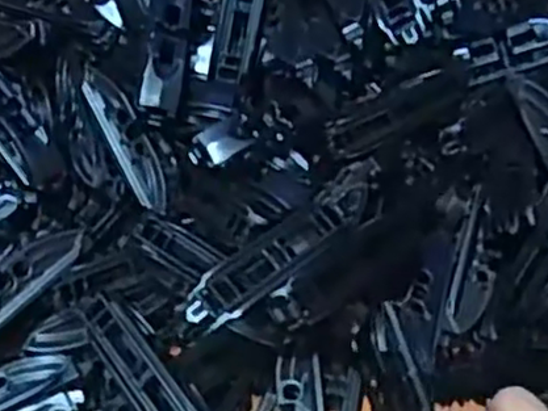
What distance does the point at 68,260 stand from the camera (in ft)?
1.102

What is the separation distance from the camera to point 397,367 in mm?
353

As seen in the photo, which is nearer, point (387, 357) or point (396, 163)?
point (387, 357)

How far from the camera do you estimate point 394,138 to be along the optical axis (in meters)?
0.408

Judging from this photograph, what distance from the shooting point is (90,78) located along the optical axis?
35.8cm

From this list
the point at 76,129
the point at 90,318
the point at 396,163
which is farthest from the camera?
the point at 396,163

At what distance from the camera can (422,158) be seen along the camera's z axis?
16.14 inches

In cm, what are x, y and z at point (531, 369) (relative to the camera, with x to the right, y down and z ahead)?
(10.9, 7.0, 36.4)

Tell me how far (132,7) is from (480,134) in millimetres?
182

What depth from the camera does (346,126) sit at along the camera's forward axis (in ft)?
1.287

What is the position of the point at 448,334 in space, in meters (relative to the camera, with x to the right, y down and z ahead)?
(0.077, 0.057, 0.377)

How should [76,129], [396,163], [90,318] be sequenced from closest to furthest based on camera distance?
[90,318], [76,129], [396,163]

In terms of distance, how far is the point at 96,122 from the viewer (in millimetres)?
356

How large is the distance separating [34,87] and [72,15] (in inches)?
1.54

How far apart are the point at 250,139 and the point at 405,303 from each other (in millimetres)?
103

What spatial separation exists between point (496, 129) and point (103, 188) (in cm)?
19.6

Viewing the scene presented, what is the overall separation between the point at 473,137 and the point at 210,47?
14.0 cm

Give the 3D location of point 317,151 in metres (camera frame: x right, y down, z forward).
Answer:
(0.020, -0.025, 0.387)

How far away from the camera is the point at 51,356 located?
0.337m

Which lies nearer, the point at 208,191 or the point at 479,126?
the point at 208,191

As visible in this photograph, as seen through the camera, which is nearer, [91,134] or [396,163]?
[91,134]

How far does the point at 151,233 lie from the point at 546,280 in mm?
171

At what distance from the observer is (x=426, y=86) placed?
0.408 meters
